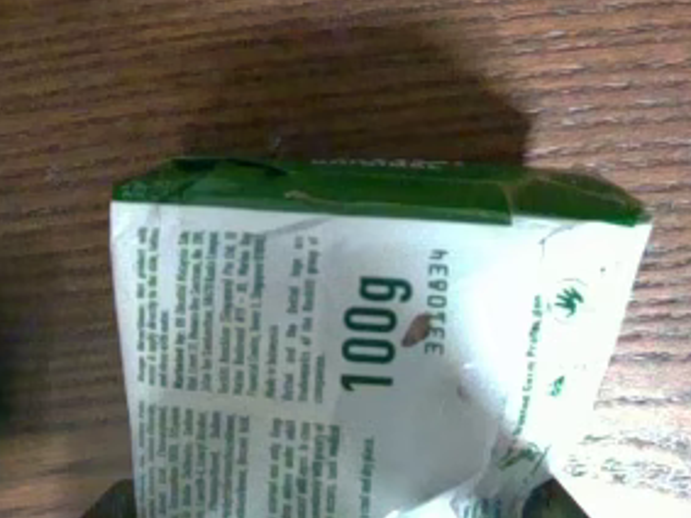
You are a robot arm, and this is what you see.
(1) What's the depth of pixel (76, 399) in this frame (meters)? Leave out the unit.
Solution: 0.106
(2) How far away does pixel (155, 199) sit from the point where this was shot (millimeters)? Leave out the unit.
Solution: 71
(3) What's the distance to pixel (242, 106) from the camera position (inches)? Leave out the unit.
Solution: 3.9
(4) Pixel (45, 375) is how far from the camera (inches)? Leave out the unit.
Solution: 4.1
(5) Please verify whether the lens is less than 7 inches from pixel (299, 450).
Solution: yes
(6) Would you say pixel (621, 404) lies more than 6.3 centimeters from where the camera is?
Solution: yes
